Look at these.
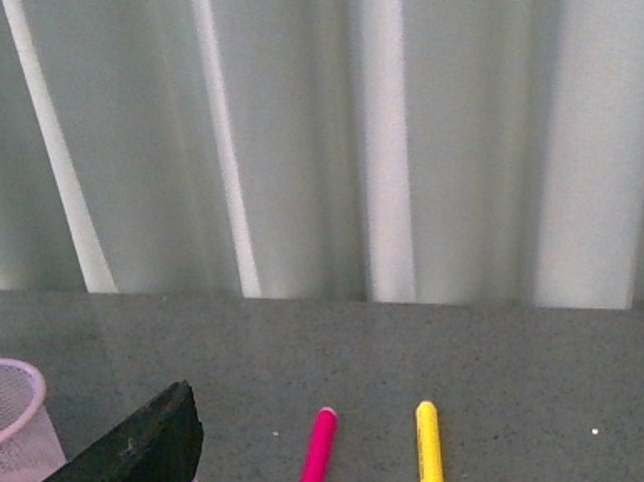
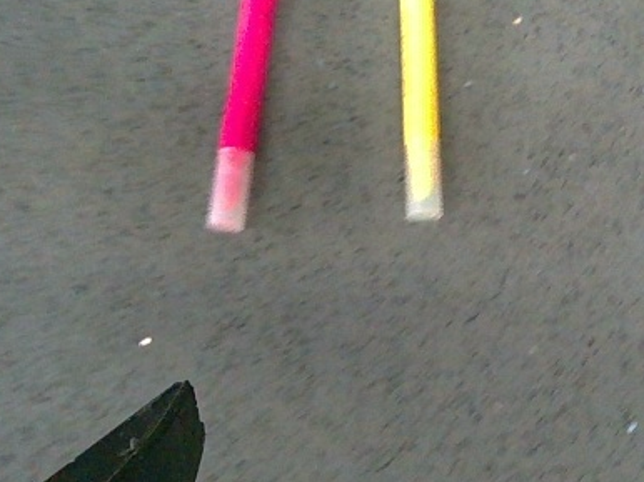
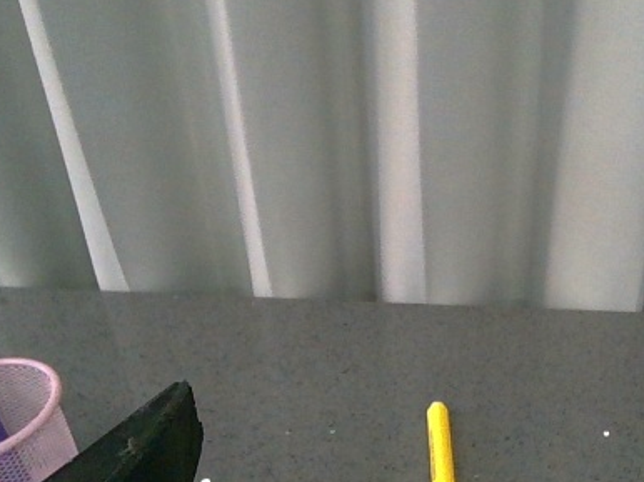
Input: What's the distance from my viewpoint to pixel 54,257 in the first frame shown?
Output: Around 29.8 inches
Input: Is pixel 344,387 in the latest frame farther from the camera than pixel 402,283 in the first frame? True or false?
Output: False
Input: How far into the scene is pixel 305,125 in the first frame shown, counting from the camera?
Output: Around 23.7 inches
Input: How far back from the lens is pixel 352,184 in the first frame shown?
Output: Around 25.1 inches
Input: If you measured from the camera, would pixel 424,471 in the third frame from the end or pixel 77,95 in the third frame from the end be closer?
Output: Pixel 424,471 in the third frame from the end
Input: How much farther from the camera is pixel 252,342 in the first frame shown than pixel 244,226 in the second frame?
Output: 12.2 inches
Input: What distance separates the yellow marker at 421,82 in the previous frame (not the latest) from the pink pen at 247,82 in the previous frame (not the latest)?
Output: Around 3.1 inches
